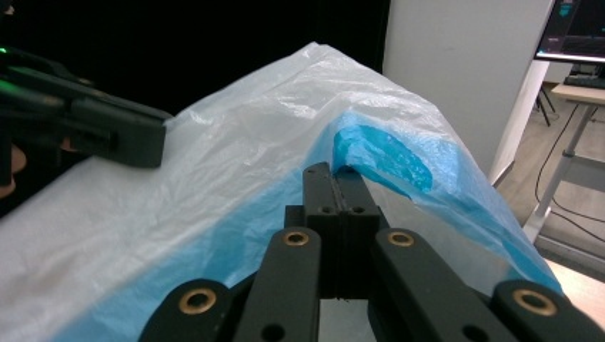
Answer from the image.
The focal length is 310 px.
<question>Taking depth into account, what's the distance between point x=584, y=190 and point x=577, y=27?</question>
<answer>3.8 ft</answer>
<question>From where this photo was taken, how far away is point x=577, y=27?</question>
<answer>4.4 ft</answer>
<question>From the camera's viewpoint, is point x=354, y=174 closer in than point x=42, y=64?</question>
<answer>yes</answer>
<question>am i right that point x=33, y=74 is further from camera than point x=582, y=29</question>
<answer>no</answer>
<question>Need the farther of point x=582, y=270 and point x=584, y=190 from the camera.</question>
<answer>point x=584, y=190</answer>
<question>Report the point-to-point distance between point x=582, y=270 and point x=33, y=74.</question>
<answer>6.1 ft</answer>
